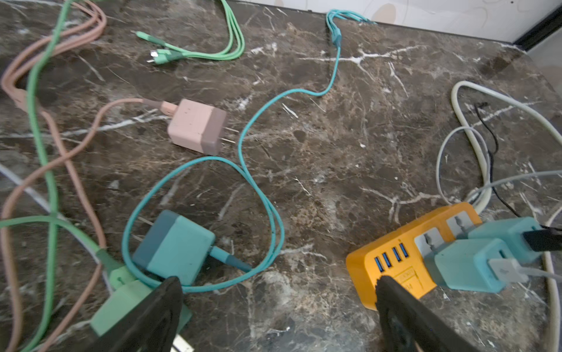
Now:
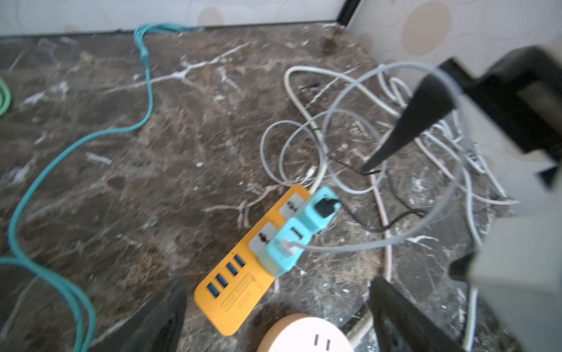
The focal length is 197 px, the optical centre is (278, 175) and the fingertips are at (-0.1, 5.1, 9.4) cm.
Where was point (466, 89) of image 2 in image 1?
out of view
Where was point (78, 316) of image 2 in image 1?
[273, 229]
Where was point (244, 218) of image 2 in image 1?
[395, 213]
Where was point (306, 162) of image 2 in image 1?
[463, 185]
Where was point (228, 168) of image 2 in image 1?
[386, 159]
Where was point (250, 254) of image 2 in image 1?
[415, 249]
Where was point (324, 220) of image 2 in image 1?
[530, 255]
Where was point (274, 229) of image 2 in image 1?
[441, 238]
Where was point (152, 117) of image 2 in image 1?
[331, 90]
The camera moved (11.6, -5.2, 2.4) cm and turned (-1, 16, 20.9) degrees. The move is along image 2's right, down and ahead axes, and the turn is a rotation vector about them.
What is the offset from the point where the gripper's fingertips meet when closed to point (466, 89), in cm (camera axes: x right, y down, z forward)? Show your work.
Same point in image 1: out of view, so can't triangulate
Depth ~ 10.6 cm
Right of the camera ~ 10.2 cm
Down from the camera ~ -4.4 cm
From the fingertips = (right, down, depth) - fingertips = (10.2, -4.4, 10.6) - (-0.1, 5.1, 9.4) = (10.3, -9.5, 1.2) cm
Between the fingers? no
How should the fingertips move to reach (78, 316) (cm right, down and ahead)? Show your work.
Same point in image 1: (273, 229)
Lens distortion: small
Corrected for the turn = (273, 229) rotated by (1, -16, -20.9) degrees = (238, 235)
Disparity in x = 238 - 78 = 160 px
Pixels from centre = 238 - 278 = -40 px
Depth = (focal length * move right - pixels from centre * move ahead) / disparity = (197 * 11.6 - (-40) * 2.4) / 160 = (2285.2 - (-96)) / 160 = 2381.2 / 160 = 14.9 cm
Right of the camera ~ -15.2 cm
Down from the camera ~ 10.0 cm
From the fingertips = (right, down, depth) - fingertips = (-15.2, 10.0, 14.9) - (-0.1, 5.1, 9.4) = (-15.1, 4.9, 5.5) cm
Between the fingers? no
